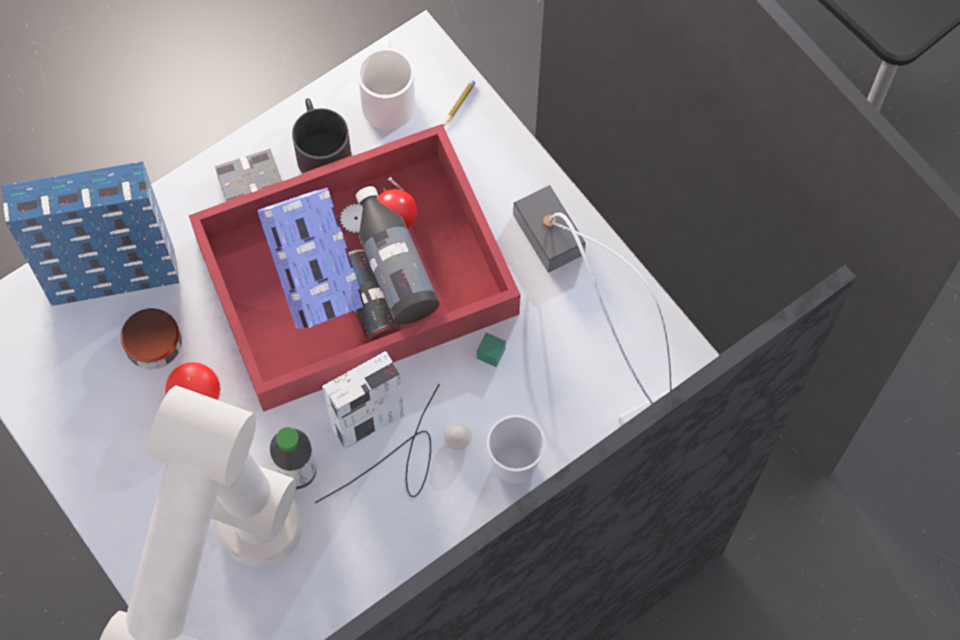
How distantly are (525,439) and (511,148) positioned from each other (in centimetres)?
48.1

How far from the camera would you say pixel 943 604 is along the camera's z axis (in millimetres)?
3271

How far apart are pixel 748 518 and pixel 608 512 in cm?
105.9

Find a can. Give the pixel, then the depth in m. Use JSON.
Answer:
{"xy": [374, 301], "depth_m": 2.648}

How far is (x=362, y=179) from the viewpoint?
276.7 centimetres

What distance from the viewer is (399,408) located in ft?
8.535

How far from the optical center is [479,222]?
8.777 feet

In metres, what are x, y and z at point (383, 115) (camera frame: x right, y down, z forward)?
(-0.146, -0.309, 2.776)

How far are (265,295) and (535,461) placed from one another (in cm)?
49.4

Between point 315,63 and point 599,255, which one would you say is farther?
point 315,63

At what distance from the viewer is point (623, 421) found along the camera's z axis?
261.2 cm

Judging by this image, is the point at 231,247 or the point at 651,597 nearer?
the point at 231,247

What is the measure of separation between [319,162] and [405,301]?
0.278 m

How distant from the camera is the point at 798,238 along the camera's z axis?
9.340ft

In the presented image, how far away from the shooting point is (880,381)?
114.14 inches

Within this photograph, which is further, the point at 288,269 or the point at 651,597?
the point at 651,597

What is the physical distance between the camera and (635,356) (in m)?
2.677

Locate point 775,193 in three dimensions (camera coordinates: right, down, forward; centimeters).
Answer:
(45.3, -19.4, 282.2)
